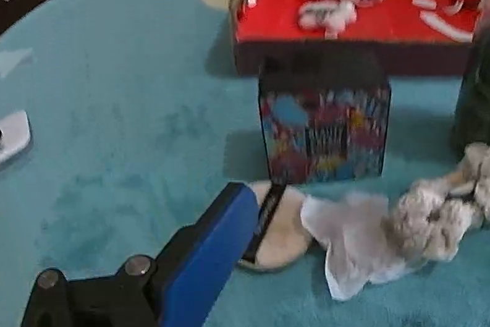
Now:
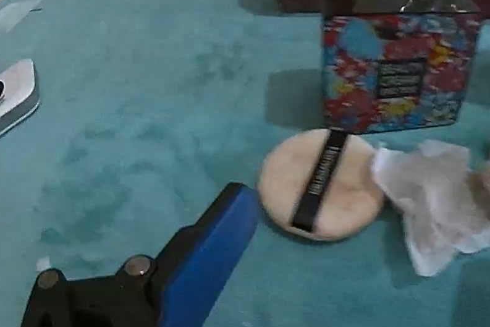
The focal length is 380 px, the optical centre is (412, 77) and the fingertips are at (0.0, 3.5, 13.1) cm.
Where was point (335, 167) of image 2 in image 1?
[273, 213]
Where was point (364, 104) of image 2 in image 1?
[299, 161]
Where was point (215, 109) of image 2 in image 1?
[183, 162]
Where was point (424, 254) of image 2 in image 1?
[341, 283]
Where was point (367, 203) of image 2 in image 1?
[297, 241]
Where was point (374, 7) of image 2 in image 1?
[301, 82]
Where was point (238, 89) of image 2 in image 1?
[202, 146]
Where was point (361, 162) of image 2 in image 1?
[294, 209]
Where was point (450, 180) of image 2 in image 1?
[365, 224]
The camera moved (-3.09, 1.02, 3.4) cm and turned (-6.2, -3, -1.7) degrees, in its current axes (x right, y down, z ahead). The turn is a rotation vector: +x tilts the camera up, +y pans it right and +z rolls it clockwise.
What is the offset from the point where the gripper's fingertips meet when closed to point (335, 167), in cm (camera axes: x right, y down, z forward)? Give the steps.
In image 1: (273, 213)
Lens distortion: too large to triangulate
Depth by eye ≈ 15.0 cm
Right of the camera ≈ -3.1 cm
Down from the camera ≈ 3.7 cm
Offset = (right, down, depth) − fingertips = (-3.1, 3.7, 15.0) − (0.0, 3.5, 13.1) = (-3.1, 0.2, 1.9) cm
Would the fingertips close on that exact spot? no
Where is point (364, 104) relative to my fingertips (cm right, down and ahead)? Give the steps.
In image 1: (299, 161)
Lens distortion: too large to triangulate
Depth by eye ≈ 17.3 cm
Right of the camera = (x − centre x) × depth / focal length = (364 − 412) × 17.3 / 380 = -2.2 cm
Down from the camera = (y − centre y) × depth / focal length = (104 − 77) × 17.3 / 380 = 1.2 cm
Offset = (right, down, depth) − fingertips = (-2.2, 1.2, 17.3) − (0.0, 3.5, 13.1) = (-2.2, -2.3, 4.2) cm
Would the fingertips close on that exact spot? no
